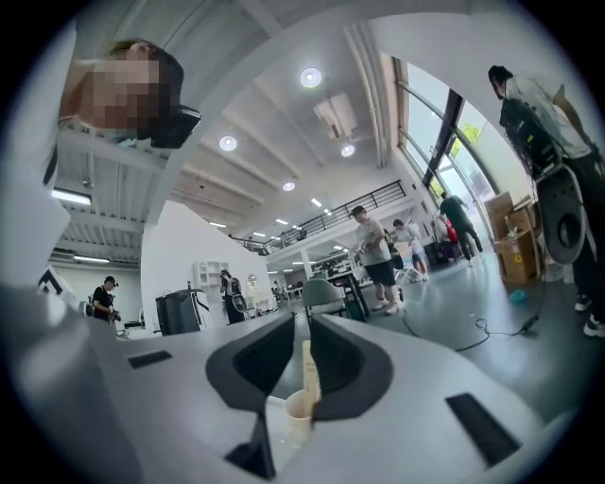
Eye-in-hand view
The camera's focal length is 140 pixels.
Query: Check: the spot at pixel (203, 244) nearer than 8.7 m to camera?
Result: yes
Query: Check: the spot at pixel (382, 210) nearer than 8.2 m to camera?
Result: yes
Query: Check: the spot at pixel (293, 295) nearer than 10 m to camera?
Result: yes
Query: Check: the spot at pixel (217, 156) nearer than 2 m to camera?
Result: no
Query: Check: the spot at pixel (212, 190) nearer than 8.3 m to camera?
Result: yes
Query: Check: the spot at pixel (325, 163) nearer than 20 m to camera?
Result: yes
